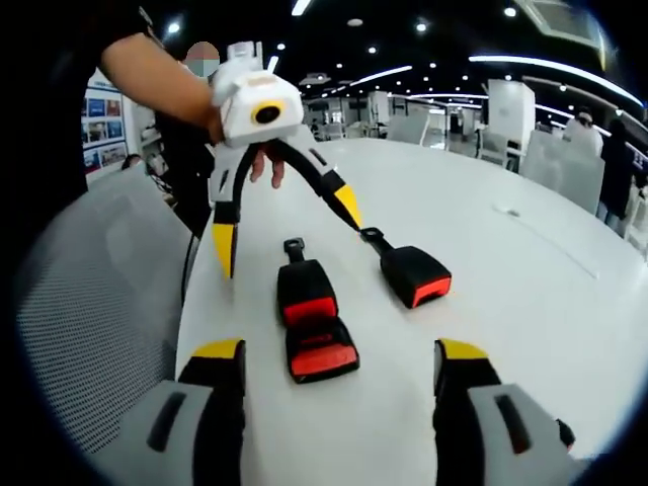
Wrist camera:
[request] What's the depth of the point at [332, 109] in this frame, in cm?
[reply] 529.9 centimeters.
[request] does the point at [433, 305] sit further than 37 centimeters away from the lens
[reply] No.
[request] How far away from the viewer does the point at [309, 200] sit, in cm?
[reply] 44.3 centimeters.
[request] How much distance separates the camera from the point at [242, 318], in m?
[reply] 0.195 meters.
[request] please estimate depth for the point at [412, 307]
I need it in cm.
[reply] 18.3 centimeters.
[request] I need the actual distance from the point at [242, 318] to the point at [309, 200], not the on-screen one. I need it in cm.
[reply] 30.4 centimeters.
